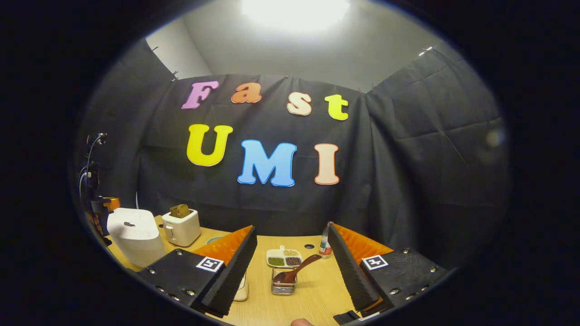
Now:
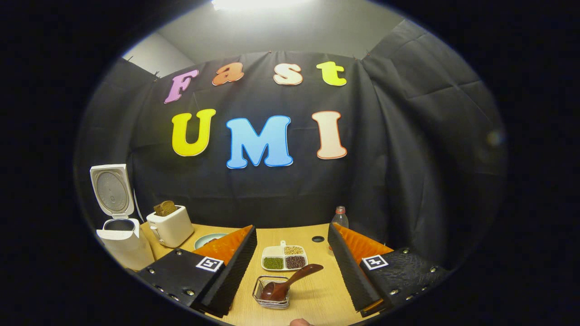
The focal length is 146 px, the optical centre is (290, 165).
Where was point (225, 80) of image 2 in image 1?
[244, 100]
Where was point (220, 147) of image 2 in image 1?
[233, 162]
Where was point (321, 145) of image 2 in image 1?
[319, 172]
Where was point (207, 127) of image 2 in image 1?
[223, 143]
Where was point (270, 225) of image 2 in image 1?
[269, 233]
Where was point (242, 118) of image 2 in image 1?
[256, 140]
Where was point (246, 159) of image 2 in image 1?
[255, 177]
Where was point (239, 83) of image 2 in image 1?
[256, 105]
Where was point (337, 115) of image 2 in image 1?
[335, 148]
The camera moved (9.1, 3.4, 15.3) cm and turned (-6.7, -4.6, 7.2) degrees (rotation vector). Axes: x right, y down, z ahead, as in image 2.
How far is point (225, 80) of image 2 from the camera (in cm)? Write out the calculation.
Same point in image 1: (244, 100)
Lens distortion: too large to triangulate
Estimated depth ~ 72.8 cm
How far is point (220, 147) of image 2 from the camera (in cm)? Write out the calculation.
Same point in image 1: (233, 162)
Lens distortion: too large to triangulate
Estimated depth ~ 71.8 cm
